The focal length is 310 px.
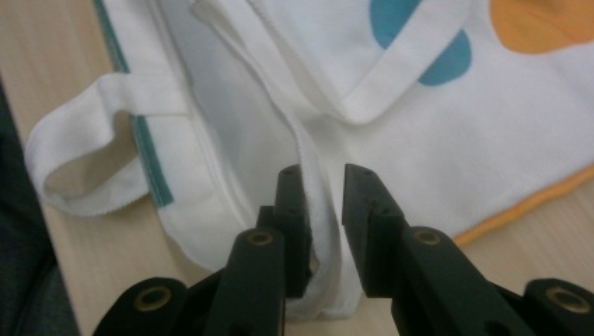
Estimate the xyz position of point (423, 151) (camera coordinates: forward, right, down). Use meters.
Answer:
(0.155, 0.065, -0.008)

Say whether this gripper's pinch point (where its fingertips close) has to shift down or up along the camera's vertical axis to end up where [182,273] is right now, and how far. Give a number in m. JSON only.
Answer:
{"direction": "down", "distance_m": 0.035}

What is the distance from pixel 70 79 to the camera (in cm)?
16.0

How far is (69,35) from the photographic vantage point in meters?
0.17

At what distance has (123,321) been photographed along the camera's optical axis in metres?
0.05

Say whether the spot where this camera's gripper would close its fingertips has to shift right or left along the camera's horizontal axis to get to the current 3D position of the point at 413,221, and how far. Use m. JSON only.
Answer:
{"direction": "right", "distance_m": 0.046}

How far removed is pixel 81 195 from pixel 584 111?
0.830ft

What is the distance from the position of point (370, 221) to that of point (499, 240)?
10.6 cm

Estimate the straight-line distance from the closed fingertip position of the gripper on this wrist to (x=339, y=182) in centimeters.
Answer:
3.3

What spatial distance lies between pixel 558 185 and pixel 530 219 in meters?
0.02

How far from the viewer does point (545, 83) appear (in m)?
0.17

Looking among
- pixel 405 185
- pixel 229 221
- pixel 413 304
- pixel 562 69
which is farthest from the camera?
pixel 562 69

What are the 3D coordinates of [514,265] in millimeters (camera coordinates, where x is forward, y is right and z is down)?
(137, 99, 44)

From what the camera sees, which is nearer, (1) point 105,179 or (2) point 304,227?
(2) point 304,227

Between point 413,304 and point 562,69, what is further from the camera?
point 562,69

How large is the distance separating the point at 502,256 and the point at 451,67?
0.331ft

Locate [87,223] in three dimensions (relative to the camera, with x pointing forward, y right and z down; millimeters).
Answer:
(136, -94, 25)

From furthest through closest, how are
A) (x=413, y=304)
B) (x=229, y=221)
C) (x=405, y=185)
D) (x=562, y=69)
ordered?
(x=562, y=69)
(x=405, y=185)
(x=229, y=221)
(x=413, y=304)

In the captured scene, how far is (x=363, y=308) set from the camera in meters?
0.12

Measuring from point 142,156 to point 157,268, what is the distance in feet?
0.15

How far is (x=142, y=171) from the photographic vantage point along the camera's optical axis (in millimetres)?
127

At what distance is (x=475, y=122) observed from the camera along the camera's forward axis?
0.16 meters

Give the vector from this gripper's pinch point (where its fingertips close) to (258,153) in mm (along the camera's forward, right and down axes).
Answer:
(27, -26, -13)

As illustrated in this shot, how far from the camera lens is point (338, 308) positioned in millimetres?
113

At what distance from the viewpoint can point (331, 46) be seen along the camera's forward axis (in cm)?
16.7

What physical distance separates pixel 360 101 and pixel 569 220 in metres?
0.12
